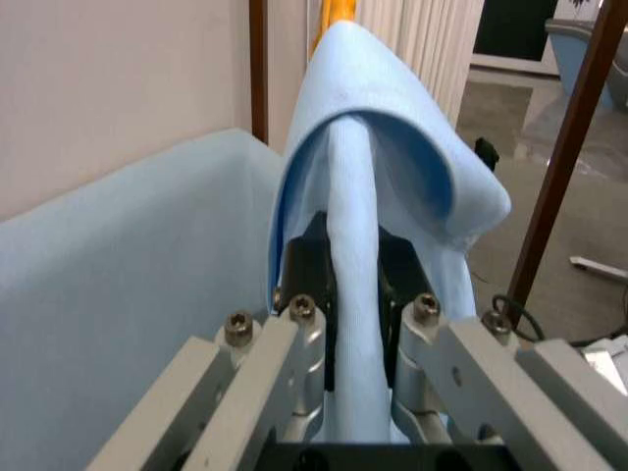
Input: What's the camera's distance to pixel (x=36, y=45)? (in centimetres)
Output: 43.5 centimetres
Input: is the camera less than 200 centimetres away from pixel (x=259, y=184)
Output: yes
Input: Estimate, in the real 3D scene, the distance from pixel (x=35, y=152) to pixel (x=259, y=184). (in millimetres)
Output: 424 millimetres
